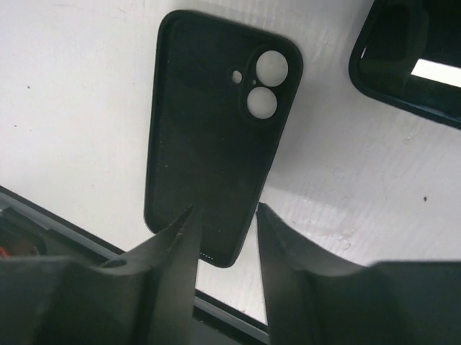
Along the approach direction, how far must the gripper still advance to reach the phone case at (212, 151)? No need to be exact. Tell me briefly.

The phone case at (212, 151): 38 mm.

For alignment with the phone case at (212, 151), what lateral step should the arm take? No need to be exact. Tell me briefly.

Estimate: 10 mm left.

